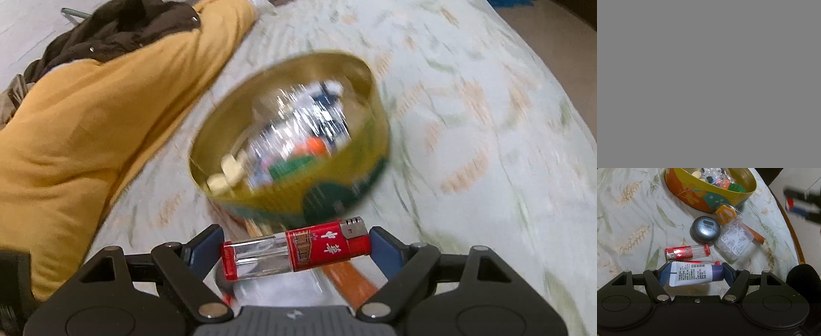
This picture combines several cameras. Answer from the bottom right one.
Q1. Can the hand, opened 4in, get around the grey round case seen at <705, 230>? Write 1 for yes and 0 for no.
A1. 1

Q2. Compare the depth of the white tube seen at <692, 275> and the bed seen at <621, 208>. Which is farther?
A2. the bed

